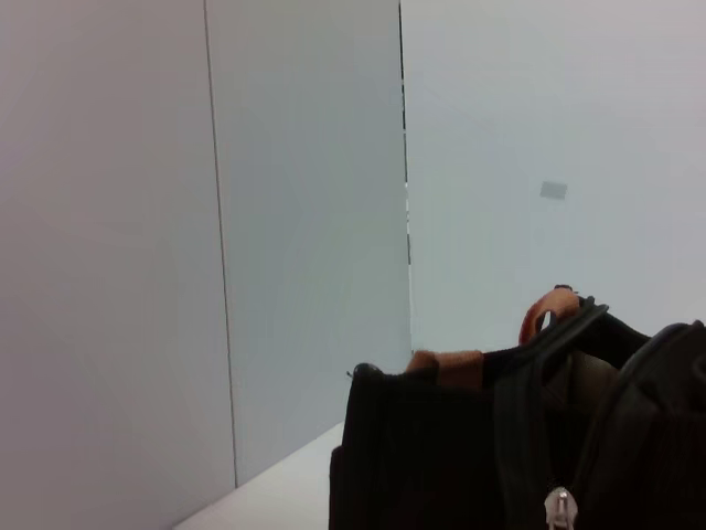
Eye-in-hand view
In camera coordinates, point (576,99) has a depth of 32.8 in.
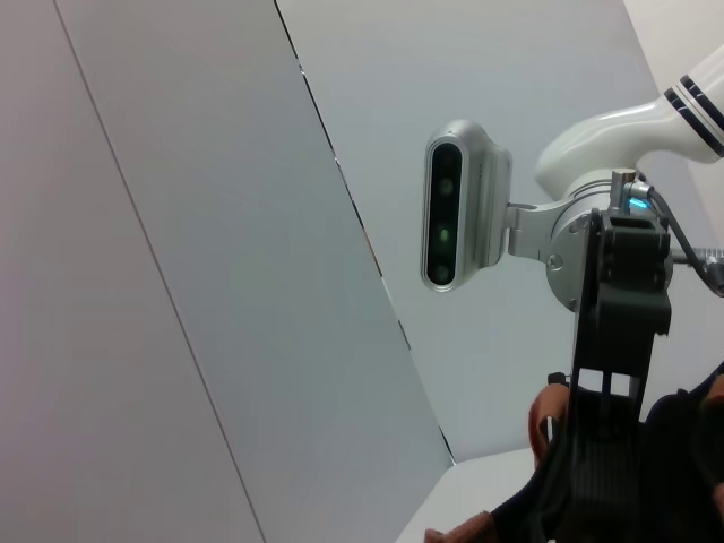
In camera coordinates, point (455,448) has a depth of 38.2 in.
